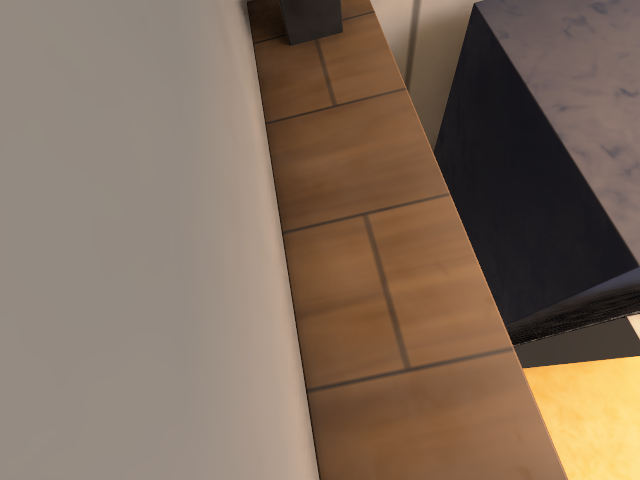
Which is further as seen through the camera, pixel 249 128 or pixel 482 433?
pixel 249 128

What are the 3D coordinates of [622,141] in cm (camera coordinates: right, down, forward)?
(27.8, -9.1, 30.6)

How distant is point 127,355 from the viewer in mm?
63

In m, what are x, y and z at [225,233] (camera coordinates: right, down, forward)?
(-0.038, -0.003, 0.135)

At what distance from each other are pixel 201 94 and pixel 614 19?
1.540ft

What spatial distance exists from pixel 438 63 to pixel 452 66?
0.097 ft

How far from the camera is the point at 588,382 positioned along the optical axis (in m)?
0.884

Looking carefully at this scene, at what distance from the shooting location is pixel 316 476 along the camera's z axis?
198mm

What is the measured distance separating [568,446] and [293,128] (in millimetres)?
1040

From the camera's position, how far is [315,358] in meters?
0.230

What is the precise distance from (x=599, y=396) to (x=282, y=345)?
107.1cm

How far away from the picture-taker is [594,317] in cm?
76.8

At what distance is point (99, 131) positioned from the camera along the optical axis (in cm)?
7.0

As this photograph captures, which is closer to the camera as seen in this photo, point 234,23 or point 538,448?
point 538,448

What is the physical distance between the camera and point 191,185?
0.112 m

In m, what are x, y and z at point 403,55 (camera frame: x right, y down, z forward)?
(0.132, -0.291, 0.526)

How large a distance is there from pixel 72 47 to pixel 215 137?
8.4cm

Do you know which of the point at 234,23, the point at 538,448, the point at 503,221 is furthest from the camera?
the point at 503,221

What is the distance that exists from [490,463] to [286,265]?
7.10 inches

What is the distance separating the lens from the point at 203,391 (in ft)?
0.291

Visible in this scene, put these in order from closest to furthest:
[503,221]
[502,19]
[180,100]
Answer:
[180,100], [502,19], [503,221]

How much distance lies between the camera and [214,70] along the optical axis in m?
0.178
